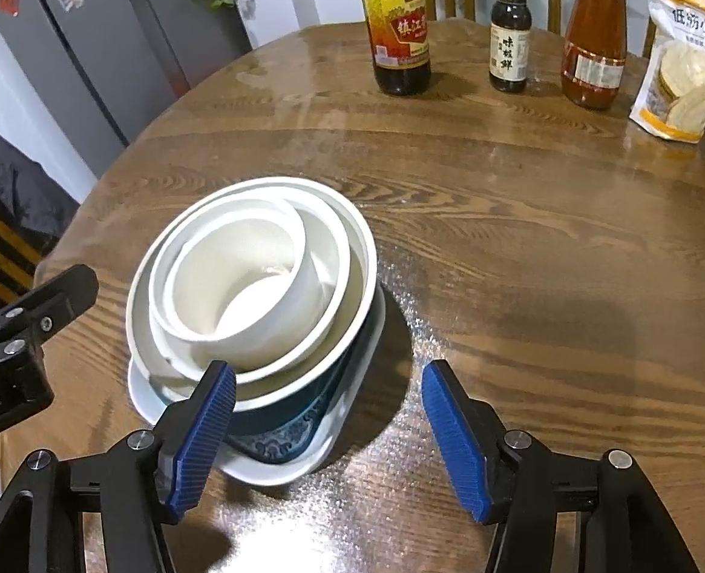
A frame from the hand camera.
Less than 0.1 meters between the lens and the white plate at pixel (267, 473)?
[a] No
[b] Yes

[a]

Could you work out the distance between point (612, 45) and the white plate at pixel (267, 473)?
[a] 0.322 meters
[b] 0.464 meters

[b]

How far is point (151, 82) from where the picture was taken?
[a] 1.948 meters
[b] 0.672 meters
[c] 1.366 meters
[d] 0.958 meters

[d]

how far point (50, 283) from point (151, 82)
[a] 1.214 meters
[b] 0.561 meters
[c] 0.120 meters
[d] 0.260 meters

[a]

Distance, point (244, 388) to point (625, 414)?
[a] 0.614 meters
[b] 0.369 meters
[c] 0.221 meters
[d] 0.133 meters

[c]

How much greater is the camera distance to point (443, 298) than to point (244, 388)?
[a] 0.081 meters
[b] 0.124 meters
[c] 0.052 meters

[a]

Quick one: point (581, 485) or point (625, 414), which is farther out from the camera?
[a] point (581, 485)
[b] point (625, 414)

[b]

